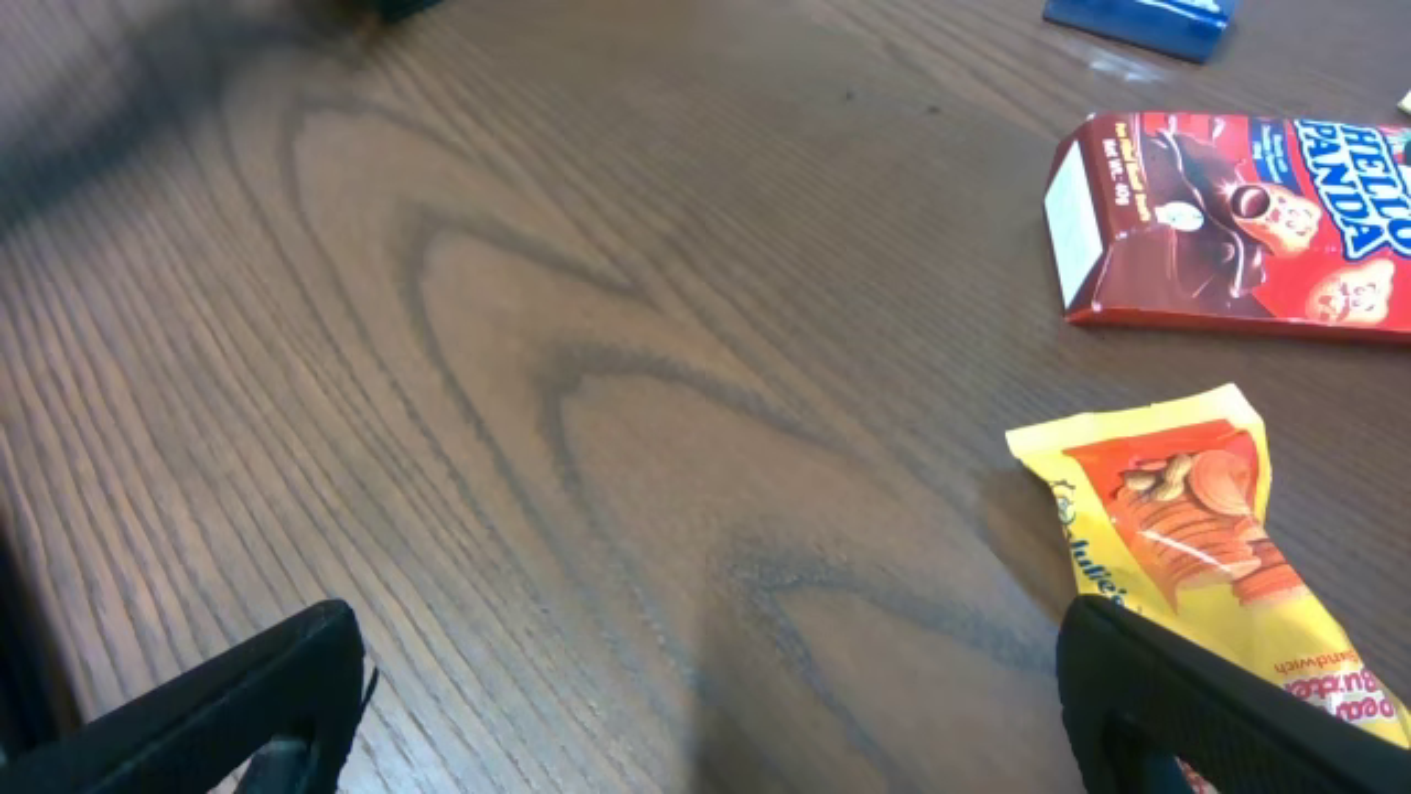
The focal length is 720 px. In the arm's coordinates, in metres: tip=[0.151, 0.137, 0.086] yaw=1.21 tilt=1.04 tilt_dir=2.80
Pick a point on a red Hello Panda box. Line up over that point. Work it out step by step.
Red Hello Panda box: pixel (1235, 221)
Going straight down, the gripper lands at: (716, 766)
Error right in the picture ≈ 0.157 m
Error up in the picture ≈ 0.138 m
Picture right, in the arm's axes = (cos(yaw), sin(yaw)) = (cos(1.21), sin(1.21)) = (0.353, 0.936)
Picture up, in the arm's axes = (-sin(yaw), cos(yaw)) = (-0.936, 0.353)
Move = error right × picture right + error up × picture up = 0.157 × (0.353, 0.936) + 0.138 × (-0.936, 0.353) = (-0.074, 0.196) m
Target = tip + move = (0.151, 0.137) + (-0.074, 0.196) = (0.077, 0.333) m
Length of the move = √((-0.074)² + 0.196²) = 0.210 m
Already lined up (within 0.02 m)? 0.210 ≥ 0.02, so no
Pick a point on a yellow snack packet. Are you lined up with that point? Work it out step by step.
Yellow snack packet: pixel (1180, 530)
Going straight down, the gripper lands at: (716, 766)
Error right in the picture ≈ 0.116 m
Error up in the picture ≈ 0.048 m
Picture right, in the arm's axes = (cos(yaw), sin(yaw)) = (cos(1.21), sin(1.21)) = (0.353, 0.936)
Picture up, in the arm's axes = (-sin(yaw), cos(yaw)) = (-0.936, 0.353)
Move = error right × picture right + error up × picture up = 0.116 × (0.353, 0.936) + 0.048 × (-0.936, 0.353) = (-0.004, 0.126) m
Target = tip + move = (0.151, 0.137) + (-0.004, 0.126) = (0.147, 0.263) m
Length of the move = √((-0.004)² + 0.126²) = 0.126 m
Lined up (within 0.02 m)? 0.126 ≥ 0.02, so no
